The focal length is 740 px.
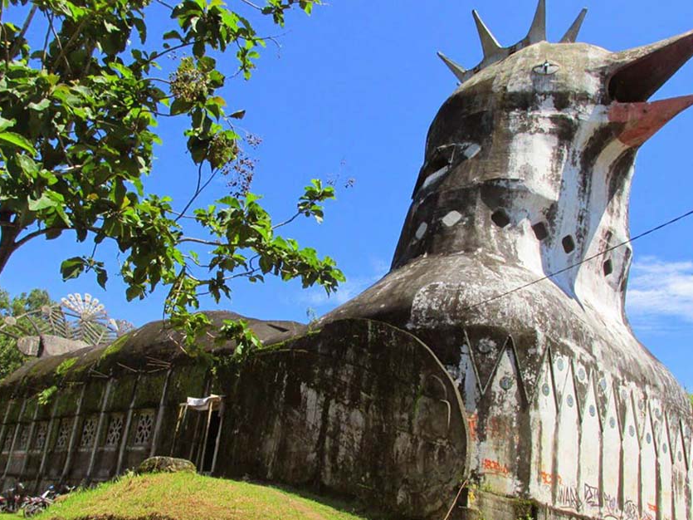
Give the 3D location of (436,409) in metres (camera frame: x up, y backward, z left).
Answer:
(-2.14, -10.64, -1.29)

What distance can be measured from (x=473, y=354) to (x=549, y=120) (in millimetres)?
5976

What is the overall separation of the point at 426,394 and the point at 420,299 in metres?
1.76

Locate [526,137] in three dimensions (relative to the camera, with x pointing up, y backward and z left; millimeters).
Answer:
(2437, -14736, -3587)

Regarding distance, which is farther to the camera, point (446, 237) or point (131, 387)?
point (131, 387)

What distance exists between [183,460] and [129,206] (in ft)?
20.6

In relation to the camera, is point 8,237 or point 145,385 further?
point 145,385

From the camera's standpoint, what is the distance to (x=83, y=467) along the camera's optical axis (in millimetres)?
18011

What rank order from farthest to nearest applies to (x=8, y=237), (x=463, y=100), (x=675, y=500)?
(x=463, y=100) > (x=675, y=500) > (x=8, y=237)

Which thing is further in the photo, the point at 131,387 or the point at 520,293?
the point at 131,387

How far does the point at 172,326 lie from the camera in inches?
356

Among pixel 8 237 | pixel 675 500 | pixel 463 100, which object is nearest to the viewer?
pixel 8 237

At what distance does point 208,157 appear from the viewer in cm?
655

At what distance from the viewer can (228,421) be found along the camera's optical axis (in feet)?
45.1

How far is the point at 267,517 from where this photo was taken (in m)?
9.02

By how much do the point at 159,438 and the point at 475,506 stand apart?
8.39 meters

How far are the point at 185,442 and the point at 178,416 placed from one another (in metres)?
0.80

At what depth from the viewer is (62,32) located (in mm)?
6872

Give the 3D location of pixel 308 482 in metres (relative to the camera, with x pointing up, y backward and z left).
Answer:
(-3.46, -11.52, 0.59)

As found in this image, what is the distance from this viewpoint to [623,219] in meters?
15.5

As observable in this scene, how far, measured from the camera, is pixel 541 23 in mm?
17430

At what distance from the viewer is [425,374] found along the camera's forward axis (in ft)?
35.8

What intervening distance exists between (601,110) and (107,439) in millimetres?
13390
